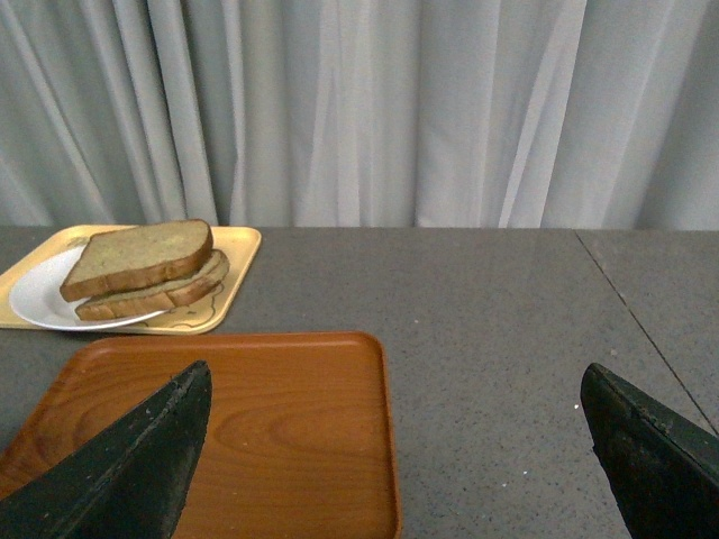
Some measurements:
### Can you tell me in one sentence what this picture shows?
Two dark gripper fingers reach over a grey table with an empty brown tray and, behind it, slices of bread on a white plate set on a yellowish tray, with pale grey curtains in the background.

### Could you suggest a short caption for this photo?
Tabletop with trays and bread

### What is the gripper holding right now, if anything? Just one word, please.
Nothing

### Pixel <634, 215> vs the plate at pixel <39, 293>: is the first one nearer the camera? Write 1 for yes and 0 for no.
0

